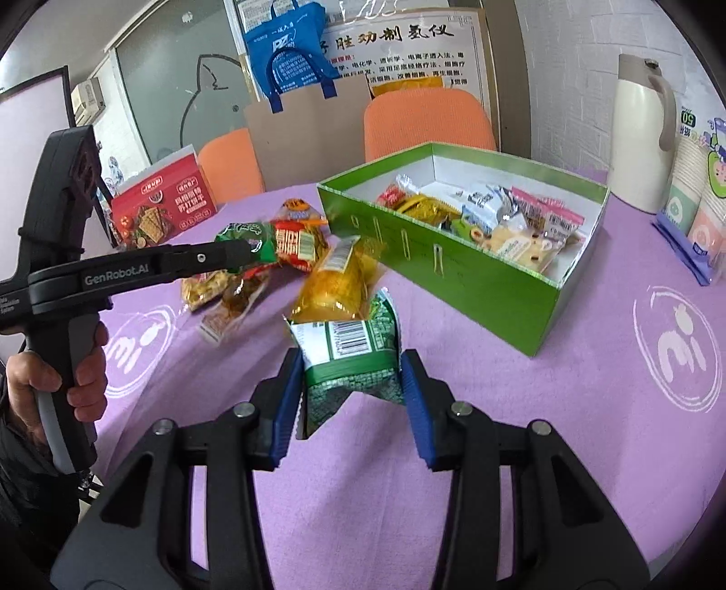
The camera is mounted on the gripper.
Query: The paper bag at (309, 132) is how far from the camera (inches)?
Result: Approx. 29.4 inches.
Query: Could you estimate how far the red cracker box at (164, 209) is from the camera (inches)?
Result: Approx. 18.3 inches.
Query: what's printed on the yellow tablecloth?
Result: The tablecloth is purple, not yellow, and it has white circular logos printed on it.
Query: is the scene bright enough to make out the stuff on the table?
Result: Yes, it's well lit and the items on the table are easy to make out.
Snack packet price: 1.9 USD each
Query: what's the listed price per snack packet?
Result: It's listed at 1.9 USD each.
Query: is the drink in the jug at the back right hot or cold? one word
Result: Unknown
